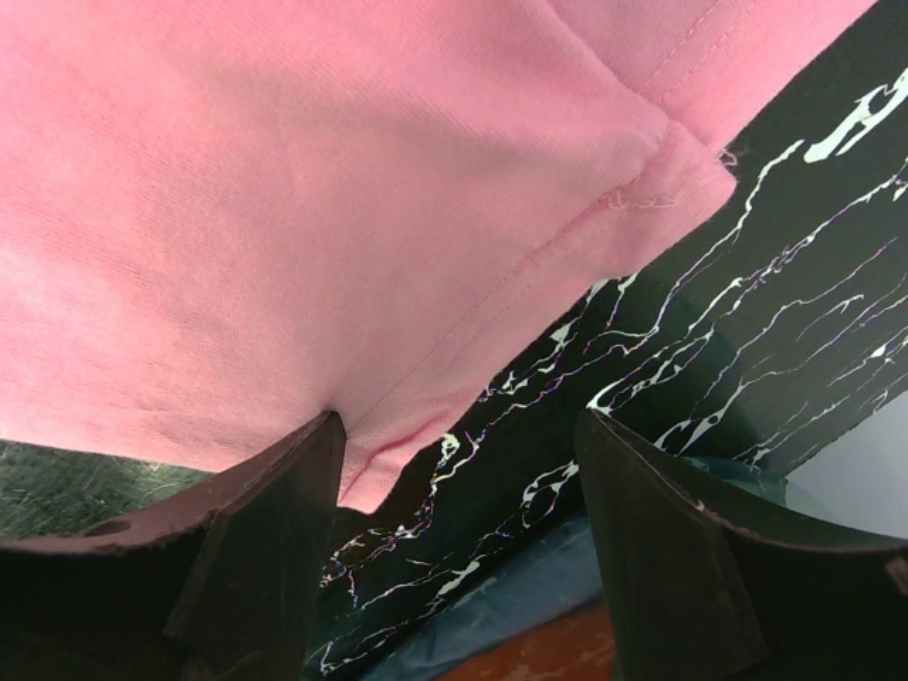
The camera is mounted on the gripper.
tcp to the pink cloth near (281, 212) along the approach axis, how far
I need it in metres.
0.007 metres
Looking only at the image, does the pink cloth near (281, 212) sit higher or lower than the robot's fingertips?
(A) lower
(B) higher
B
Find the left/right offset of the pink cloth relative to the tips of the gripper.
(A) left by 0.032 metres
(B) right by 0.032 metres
A
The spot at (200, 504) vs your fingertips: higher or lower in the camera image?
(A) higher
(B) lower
B
